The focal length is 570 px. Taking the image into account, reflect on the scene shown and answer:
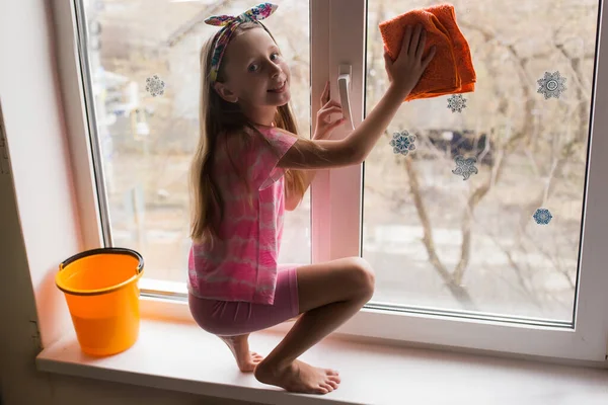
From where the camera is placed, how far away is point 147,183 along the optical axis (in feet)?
4.46

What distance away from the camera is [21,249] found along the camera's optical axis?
1.25 meters

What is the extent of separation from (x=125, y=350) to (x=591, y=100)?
3.60 ft

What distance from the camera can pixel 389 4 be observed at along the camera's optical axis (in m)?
1.08

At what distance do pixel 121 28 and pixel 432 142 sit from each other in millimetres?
722

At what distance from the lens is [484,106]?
3.56 feet

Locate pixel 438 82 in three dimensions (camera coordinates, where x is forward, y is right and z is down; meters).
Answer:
(0.96, 0.23, -0.20)

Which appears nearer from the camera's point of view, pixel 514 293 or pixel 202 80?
pixel 202 80

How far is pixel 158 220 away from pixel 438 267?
66 centimetres

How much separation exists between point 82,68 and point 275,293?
2.28 ft

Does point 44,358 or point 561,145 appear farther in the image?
point 44,358

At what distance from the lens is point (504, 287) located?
1200 millimetres

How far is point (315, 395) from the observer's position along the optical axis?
3.65 ft

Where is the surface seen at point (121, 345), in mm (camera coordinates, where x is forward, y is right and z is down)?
(1283, -411, 322)

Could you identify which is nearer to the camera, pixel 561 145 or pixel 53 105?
pixel 561 145

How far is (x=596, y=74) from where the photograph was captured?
1.02 metres

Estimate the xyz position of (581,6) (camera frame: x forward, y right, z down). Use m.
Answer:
(1.01, 0.49, -0.35)

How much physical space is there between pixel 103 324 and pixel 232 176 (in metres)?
0.49

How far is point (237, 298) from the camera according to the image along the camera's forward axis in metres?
1.07

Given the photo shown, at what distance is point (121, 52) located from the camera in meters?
1.28

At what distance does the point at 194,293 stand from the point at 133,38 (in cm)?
58
